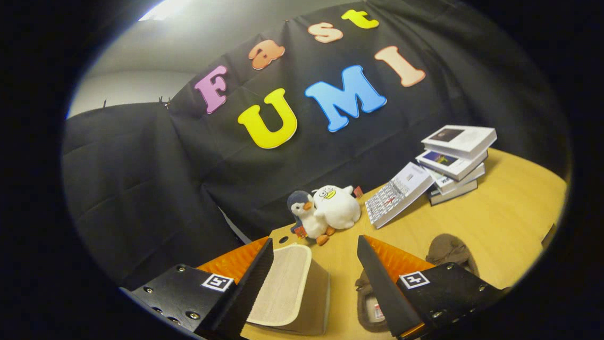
Compute the norm of the vector from the shoes at x=449, y=251 to the surface at x=235, y=238. I need it in inches.
=> approximately 47.2 inches
What's the depth of the duck at x=337, y=205 in this frame, in inches?
=> approximately 23.5 inches
Less than 53 inches between the lens and the penguin at x=307, y=218? Write 1 for yes and 0 for no.
=> 1
From the camera, how far is the shoes at x=449, y=251, in inches?
=> approximately 8.1 inches
